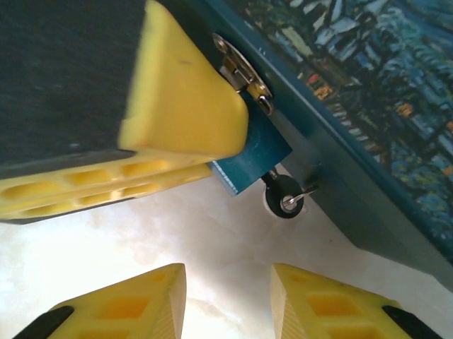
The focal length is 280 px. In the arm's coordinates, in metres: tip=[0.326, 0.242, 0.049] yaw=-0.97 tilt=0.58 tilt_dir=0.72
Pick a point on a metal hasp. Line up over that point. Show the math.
Metal hasp: pixel (236, 70)
Spot straight below the gripper: (234, 256)
Gap right in the image ~ 0.004 m
Gap up in the image ~ 0.060 m
Image right, in the arm's axes = (cos(yaw), sin(yaw)) = (cos(-0.97), sin(-0.97)) = (0.565, -0.825)
Image up, in the arm's axes = (-sin(yaw), cos(yaw)) = (0.825, 0.565)
Move = gap right * image right + gap up * image up = 0.004 * (0.565, -0.825) + 0.060 * (0.825, 0.565) = (0.052, 0.031) m
Target = tip + move = (0.326, 0.242) + (0.052, 0.031) = (0.378, 0.273) m
Length of the move = sqrt(0.052**2 + 0.031**2) = 0.061 m
Lined up before the move (within 0.02 m)? 0.061 >= 0.02, so no
